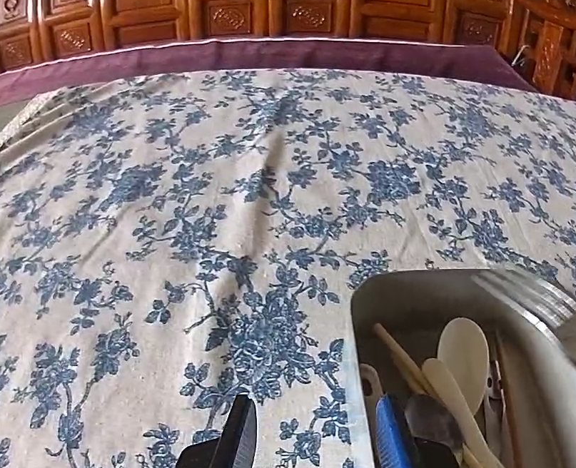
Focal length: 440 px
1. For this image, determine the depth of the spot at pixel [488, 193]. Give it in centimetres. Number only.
37.2
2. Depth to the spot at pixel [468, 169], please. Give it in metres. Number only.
0.402
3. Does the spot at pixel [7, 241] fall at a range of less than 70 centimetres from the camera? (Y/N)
Y
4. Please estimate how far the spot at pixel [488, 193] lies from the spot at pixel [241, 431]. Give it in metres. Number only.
0.346
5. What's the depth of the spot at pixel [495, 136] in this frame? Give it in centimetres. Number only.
46.1
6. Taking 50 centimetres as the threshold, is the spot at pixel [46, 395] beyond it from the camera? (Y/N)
N
